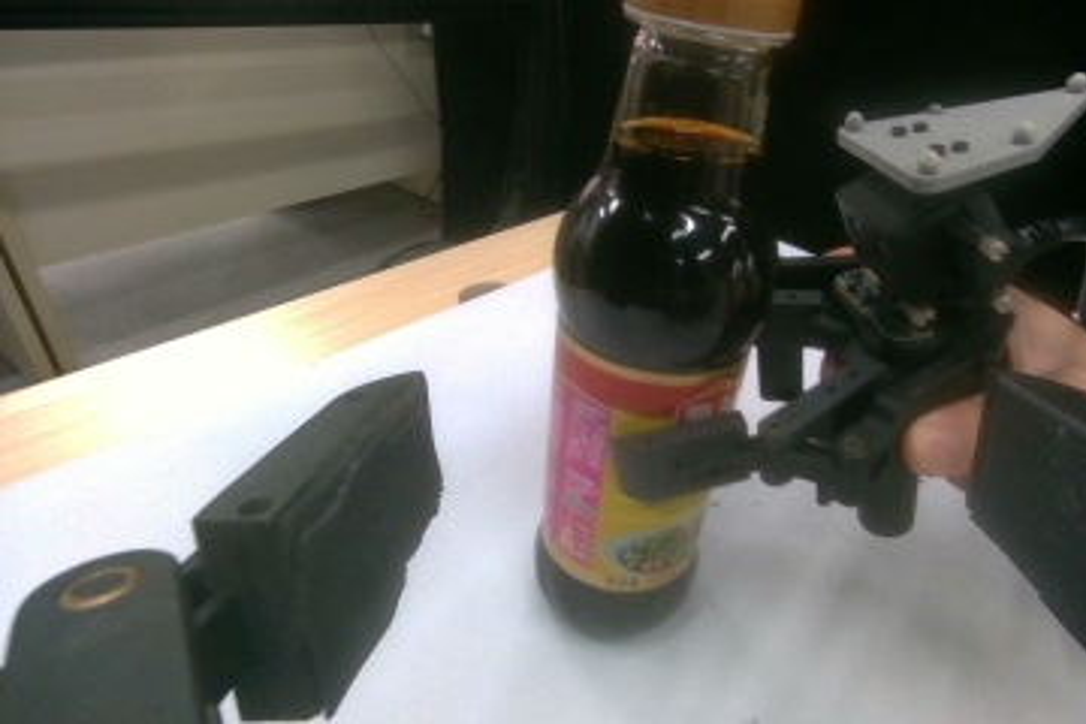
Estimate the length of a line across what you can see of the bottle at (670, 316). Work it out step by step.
True span ≈ 5.5 cm
Endpoints: (558, 307), (757, 324)
Apparent span = √((757 − 558)² + (324 − 307)²) = 200 px
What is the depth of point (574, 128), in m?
1.38
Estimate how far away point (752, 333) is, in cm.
18.8
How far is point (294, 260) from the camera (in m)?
1.75
